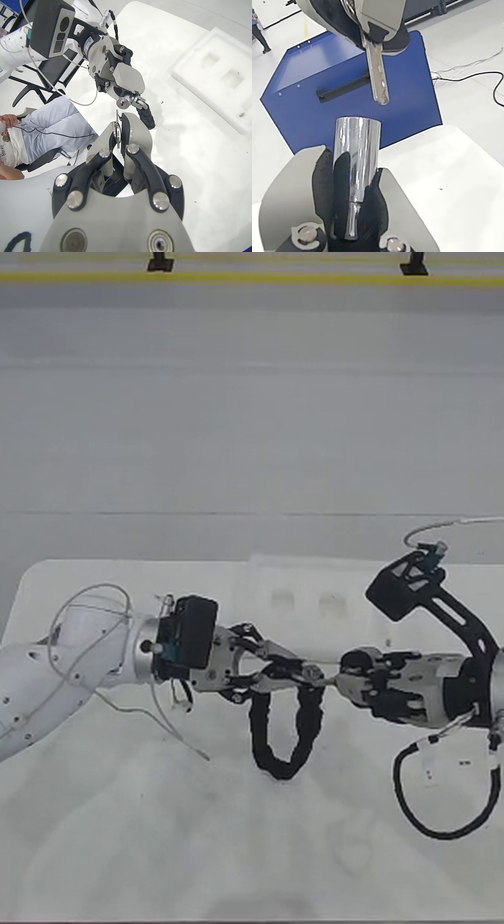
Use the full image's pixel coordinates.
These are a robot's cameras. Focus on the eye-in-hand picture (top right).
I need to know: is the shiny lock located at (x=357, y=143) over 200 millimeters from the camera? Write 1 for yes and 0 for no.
0
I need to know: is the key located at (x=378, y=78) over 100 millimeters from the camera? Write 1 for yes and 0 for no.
1
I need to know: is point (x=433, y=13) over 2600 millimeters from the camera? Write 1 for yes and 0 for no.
1
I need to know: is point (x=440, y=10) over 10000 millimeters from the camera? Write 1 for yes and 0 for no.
0
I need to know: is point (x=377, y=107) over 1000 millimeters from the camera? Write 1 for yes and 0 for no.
0
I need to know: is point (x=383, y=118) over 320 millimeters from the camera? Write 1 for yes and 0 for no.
1
